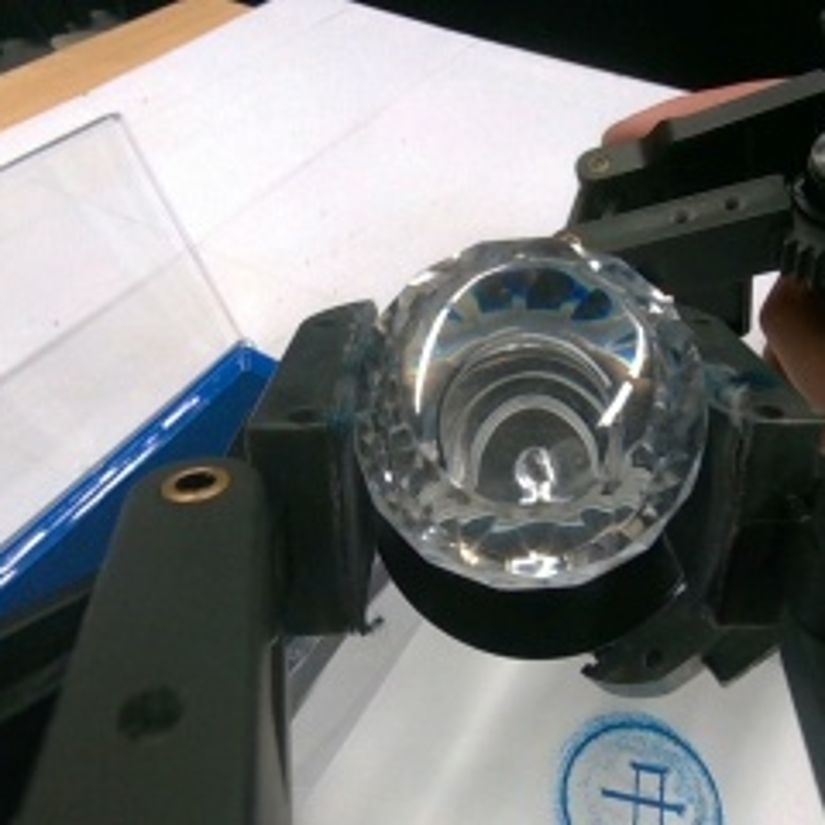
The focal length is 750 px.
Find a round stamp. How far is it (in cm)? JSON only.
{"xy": [637, 782], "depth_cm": 18.8}
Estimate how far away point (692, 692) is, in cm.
20.4
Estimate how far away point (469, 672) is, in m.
0.205
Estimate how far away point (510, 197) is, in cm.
37.0
